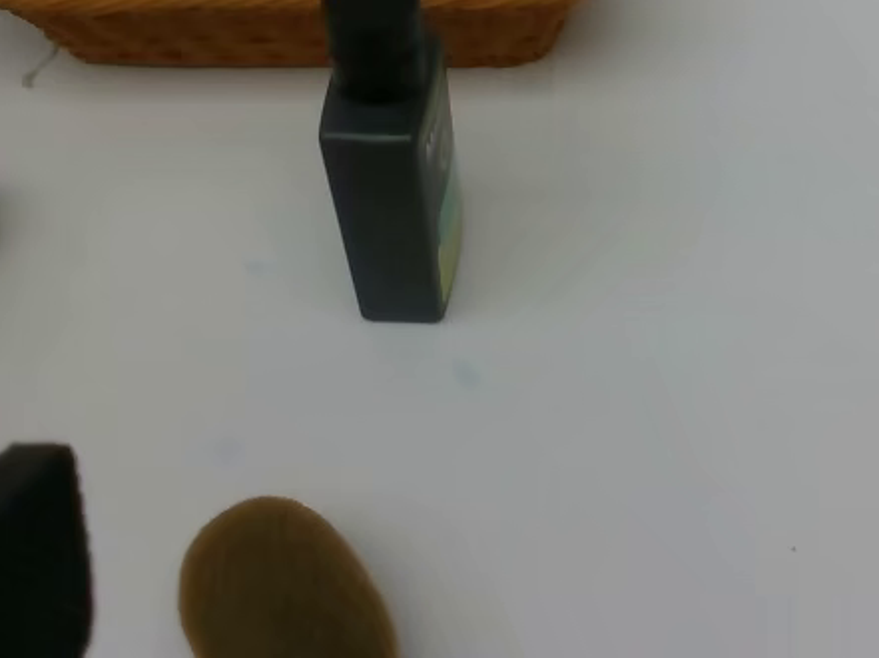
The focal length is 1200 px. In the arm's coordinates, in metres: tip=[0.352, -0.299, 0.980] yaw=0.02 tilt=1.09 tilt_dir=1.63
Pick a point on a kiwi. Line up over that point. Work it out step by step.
Kiwi: at (286, 577)
Spot straight below the gripper: below the image
Error right in the image ~ -0.084 m
Error up in the image ~ 0.089 m
Image right, in the arm's axes = (cos(yaw), sin(yaw)) = (cos(0.02), sin(0.02)) = (1.000, 0.020)
Image up, in the arm's axes = (-sin(yaw), cos(yaw)) = (-0.020, 1.000)
Move = error right * image right + error up * image up = -0.084 * (1.000, 0.020) + 0.089 * (-0.020, 1.000) = (-0.086, 0.087) m
Target = tip + move = (0.352, -0.299) + (-0.086, 0.087) = (0.266, -0.212) m
Length of the move = sqrt((-0.086)**2 + 0.087**2) = 0.122 m
Lined up already (within 0.02 m)? 0.122 >= 0.02, so no
